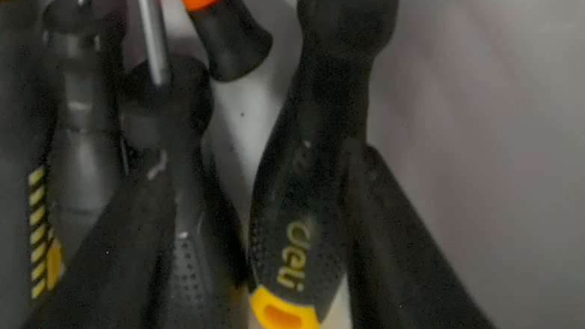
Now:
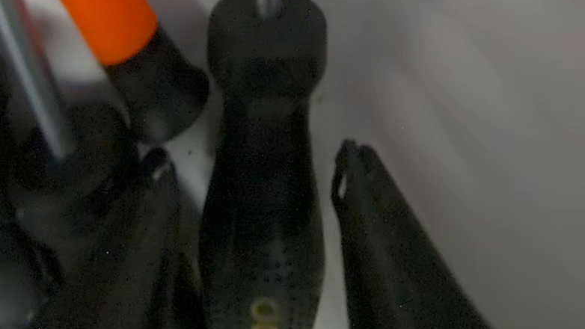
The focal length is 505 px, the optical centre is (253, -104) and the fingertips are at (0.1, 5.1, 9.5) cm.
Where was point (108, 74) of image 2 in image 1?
[192, 21]
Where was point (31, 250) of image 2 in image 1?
[121, 153]
